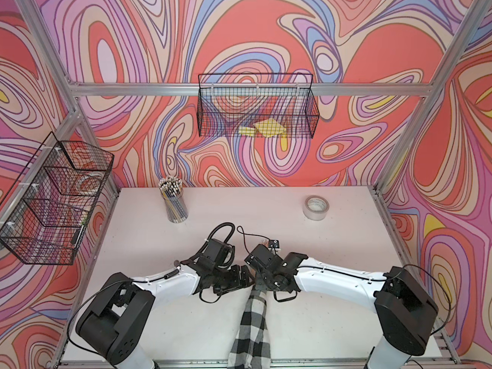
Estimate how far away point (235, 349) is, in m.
0.79
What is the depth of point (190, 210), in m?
1.15
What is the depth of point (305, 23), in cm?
80.0
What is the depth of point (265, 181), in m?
1.25
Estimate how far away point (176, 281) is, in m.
0.58
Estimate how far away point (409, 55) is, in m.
0.84
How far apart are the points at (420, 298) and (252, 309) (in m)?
0.47
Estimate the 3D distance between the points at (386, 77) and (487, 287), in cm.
69.4
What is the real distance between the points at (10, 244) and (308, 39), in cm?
96.5
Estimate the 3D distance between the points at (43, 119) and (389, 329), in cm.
101.0
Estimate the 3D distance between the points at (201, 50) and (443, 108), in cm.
79.7
